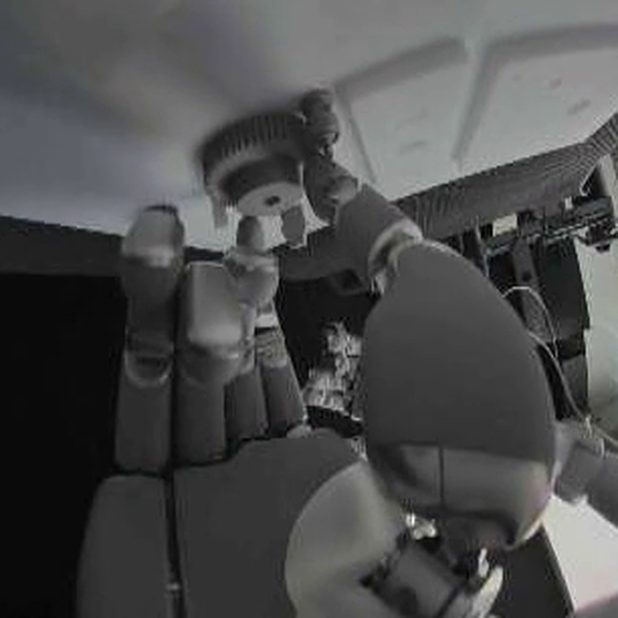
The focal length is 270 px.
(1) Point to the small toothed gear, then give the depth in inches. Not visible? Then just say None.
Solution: x=255, y=164, 4.1 inches
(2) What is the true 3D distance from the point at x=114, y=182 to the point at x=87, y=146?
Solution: 1.1 inches
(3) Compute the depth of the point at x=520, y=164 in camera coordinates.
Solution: 8.2 inches
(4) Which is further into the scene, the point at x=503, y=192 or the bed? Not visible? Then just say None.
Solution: None
